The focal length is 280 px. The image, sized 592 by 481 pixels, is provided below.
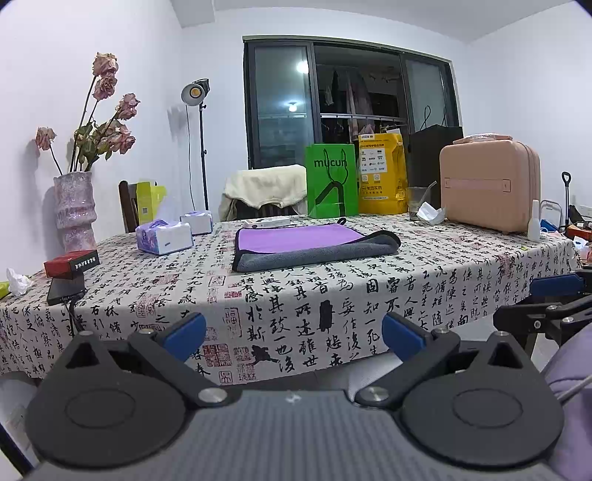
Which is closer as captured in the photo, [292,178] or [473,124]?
[292,178]

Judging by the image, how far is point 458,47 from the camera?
227.9 cm

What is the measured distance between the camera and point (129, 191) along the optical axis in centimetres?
107.6

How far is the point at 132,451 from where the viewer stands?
3.5cm

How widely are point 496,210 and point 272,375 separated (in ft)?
2.103

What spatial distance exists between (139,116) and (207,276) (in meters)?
1.346

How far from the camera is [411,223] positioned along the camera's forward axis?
74.3 centimetres

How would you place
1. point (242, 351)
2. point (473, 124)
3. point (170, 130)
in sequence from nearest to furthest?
point (242, 351) < point (170, 130) < point (473, 124)

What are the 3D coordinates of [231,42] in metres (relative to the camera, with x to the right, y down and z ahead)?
(-0.584, -1.896, 2.005)

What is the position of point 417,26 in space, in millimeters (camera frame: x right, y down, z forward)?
(1419, -2537, 2183)

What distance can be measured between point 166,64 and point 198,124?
1.930ft

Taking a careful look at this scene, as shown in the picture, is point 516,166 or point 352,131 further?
point 352,131

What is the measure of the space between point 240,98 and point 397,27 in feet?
6.419

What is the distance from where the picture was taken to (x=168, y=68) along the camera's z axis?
1646 millimetres

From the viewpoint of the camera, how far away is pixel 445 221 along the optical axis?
2.546ft

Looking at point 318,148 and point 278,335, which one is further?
point 318,148

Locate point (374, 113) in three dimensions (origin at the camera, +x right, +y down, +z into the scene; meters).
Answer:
(1.113, -1.857, 3.427)

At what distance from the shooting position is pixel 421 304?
38.1cm

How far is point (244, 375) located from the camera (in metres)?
0.344

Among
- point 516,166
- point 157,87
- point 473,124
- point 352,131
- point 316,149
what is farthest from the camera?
point 352,131

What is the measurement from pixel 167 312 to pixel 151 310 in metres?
0.023

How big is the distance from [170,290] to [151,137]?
1.495 meters

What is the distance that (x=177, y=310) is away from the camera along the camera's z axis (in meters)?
0.320
